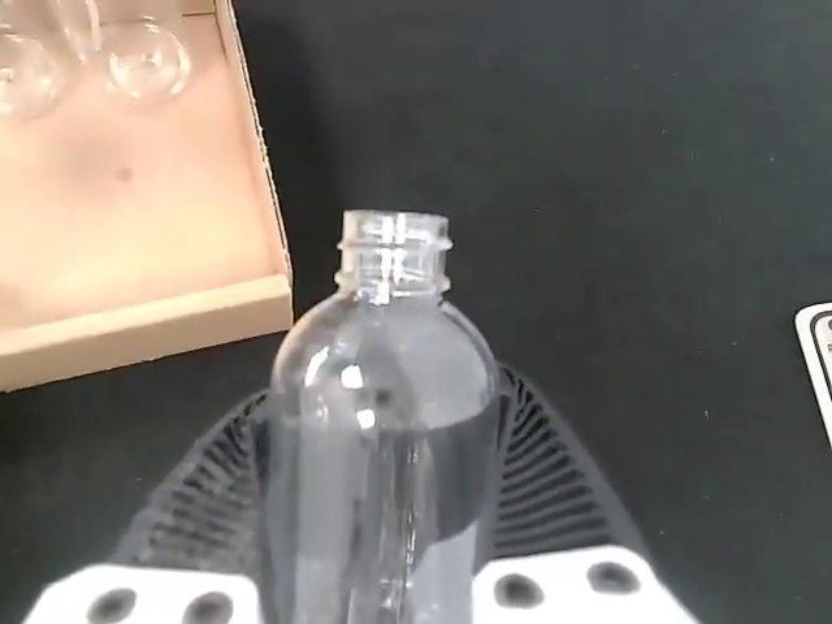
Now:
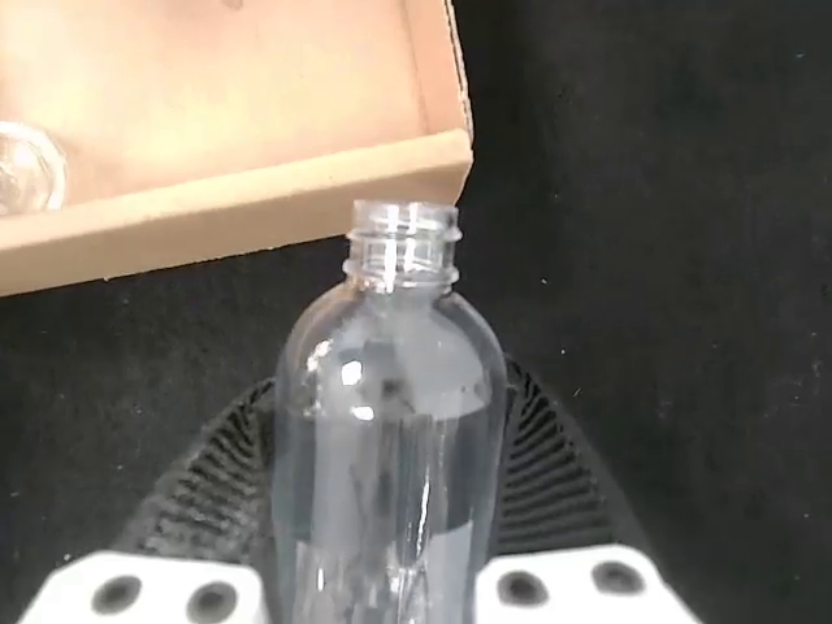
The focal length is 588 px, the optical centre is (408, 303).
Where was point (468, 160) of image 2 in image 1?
[290, 294]
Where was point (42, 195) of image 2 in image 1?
out of view
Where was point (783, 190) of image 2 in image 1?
[531, 306]
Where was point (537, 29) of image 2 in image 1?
[354, 198]
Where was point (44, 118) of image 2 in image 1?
out of view
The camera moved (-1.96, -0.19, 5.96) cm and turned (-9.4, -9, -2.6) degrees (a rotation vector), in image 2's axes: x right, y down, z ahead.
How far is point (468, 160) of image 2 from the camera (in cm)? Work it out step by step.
In image 1: (290, 294)
Lens distortion: small
Without the rotation = (290, 294) rotated by (9.4, 9, 2.6) degrees = (386, 194)
Shift in x = 386 - 468 = -82 px
Pixels from centre = 386 - 408 = -22 px
Depth = (focal length · move right - pixels from centre · move ahead) / shift = (588 · (-1.96) - (-22) · 5.96) / (-82) = (-1152.48 - (-131.12)) / (-82) = -1021.36 / (-82) = 12.5 cm
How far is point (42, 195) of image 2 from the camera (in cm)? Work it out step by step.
In image 1: out of view, so can't triangulate
Depth by eye ≈ 16.9 cm
